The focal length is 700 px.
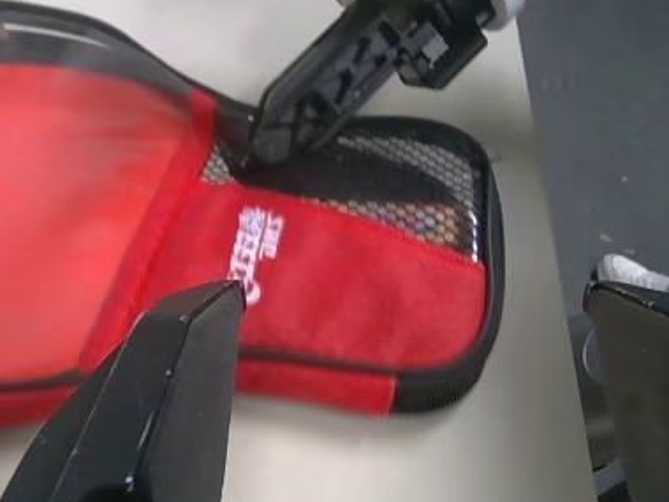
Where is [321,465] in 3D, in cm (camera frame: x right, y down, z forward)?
(-0.4, 6.2, 20.0)

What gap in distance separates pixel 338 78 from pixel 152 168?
0.232 ft

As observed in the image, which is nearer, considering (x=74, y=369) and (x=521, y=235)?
(x=74, y=369)

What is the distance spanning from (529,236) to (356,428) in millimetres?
115

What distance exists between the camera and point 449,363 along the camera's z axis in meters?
0.21

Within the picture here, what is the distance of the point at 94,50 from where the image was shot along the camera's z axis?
0.822ft

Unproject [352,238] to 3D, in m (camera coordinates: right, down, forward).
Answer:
(0.006, -0.004, 0.230)

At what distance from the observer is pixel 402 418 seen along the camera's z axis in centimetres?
21.3

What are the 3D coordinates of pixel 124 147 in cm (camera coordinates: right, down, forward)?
(-7.3, -3.6, 24.2)

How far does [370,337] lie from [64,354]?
0.09m

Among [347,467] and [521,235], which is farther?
[521,235]

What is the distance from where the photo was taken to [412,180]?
0.839 feet

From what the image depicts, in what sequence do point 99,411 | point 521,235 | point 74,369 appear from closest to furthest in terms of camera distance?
point 99,411 → point 74,369 → point 521,235

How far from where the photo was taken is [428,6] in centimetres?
22.6

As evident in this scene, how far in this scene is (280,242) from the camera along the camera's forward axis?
224mm

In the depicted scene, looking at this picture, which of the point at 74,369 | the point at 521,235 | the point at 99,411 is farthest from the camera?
the point at 521,235

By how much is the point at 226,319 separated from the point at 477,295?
147 mm

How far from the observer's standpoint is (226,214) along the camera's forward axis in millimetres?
231

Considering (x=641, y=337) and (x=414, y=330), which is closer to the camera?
(x=641, y=337)

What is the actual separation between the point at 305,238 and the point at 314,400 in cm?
5.2

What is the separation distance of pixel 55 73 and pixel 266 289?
11.4 centimetres

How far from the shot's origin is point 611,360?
0.318 feet

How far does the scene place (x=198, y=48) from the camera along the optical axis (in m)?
0.31
